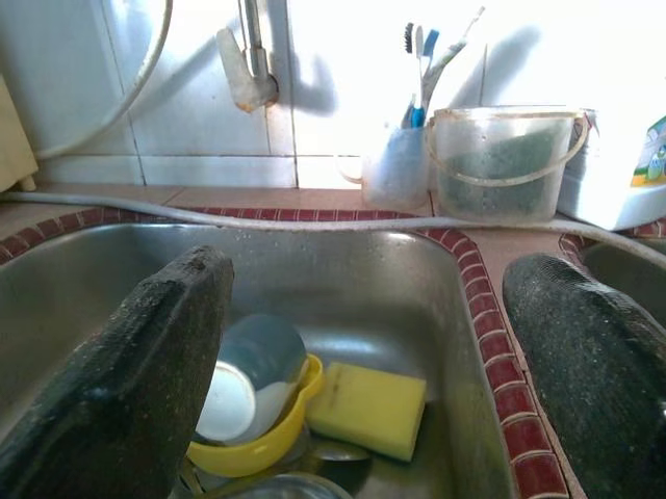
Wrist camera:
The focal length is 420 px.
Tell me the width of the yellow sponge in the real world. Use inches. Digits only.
3.4

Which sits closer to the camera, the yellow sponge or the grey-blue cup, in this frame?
grey-blue cup

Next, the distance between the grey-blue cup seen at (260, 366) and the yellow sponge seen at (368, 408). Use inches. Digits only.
4.4

